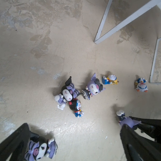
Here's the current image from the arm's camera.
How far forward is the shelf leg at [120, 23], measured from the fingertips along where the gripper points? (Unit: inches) 6 inches.
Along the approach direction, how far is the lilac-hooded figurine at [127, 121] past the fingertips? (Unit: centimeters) 11 centimeters.
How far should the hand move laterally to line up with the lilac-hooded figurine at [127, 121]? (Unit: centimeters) Right: 14 centimeters.
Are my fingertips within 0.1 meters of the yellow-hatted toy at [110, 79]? No.
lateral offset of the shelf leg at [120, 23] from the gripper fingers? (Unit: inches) Right: 4 inches.
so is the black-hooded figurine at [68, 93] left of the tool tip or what Yes.
